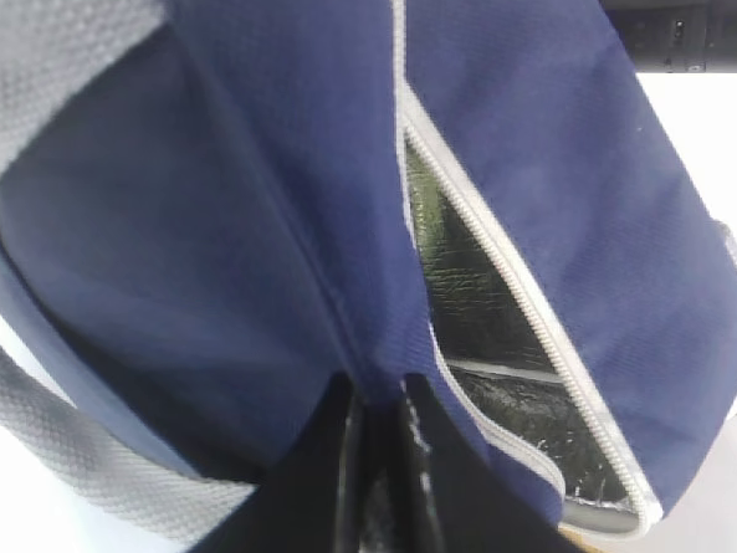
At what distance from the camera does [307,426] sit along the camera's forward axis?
0.314ft

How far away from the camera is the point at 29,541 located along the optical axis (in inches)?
9.80

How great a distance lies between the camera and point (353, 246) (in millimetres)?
100

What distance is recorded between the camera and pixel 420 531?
0.074 metres

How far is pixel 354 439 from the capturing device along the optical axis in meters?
0.095

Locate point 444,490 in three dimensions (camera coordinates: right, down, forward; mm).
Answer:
(10, 27, 79)

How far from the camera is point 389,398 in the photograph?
0.104 metres

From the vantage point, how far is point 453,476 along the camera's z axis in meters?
0.082

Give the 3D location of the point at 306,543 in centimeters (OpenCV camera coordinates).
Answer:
(-0.7, 2.9, 6.8)

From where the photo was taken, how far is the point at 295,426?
12.7 cm

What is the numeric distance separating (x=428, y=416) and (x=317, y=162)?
4.4 centimetres

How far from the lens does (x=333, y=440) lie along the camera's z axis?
0.091 metres

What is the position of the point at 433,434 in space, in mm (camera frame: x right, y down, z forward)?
(10, 24, 93)
